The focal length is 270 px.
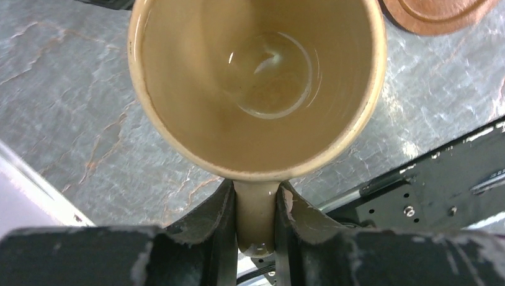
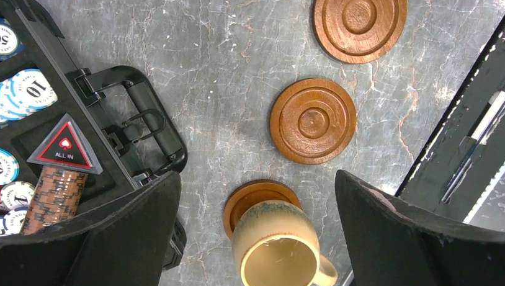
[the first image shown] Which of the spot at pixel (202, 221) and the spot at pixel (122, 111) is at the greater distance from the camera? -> spot at pixel (122, 111)
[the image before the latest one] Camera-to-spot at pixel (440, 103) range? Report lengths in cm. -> 25.0
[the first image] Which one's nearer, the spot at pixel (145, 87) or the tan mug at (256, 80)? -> spot at pixel (145, 87)
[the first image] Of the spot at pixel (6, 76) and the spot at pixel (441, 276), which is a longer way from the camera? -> spot at pixel (6, 76)
